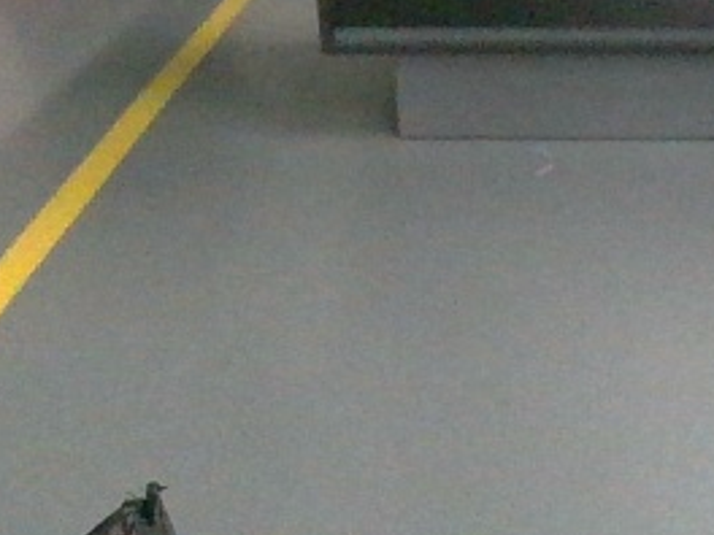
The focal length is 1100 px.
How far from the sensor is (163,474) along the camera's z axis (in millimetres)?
1004

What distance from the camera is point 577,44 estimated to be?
1.438m

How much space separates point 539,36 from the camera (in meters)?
1.441

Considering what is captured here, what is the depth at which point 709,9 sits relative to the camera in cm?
139.0

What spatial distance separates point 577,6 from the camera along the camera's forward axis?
1418mm

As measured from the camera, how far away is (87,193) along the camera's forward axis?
1550 millimetres

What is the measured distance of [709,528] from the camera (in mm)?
872

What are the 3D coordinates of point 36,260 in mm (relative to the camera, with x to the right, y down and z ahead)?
(-379, -8, 1379)

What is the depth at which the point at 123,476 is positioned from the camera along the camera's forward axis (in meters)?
1.007

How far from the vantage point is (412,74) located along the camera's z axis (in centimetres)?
155.0
